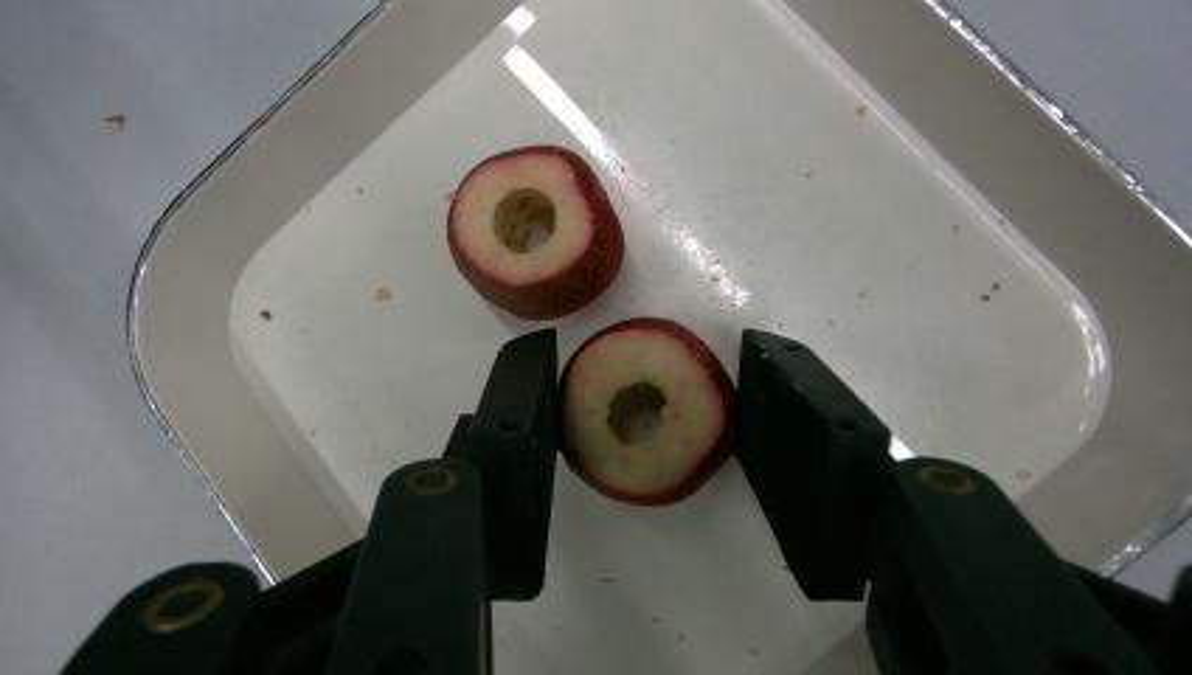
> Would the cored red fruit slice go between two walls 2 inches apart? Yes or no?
yes
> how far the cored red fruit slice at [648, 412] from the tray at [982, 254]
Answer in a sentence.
The cored red fruit slice and the tray sit about 2.8 inches from each other.
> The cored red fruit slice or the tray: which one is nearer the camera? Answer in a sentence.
Of the cored red fruit slice and the tray, the camera is closer to the cored red fruit slice.
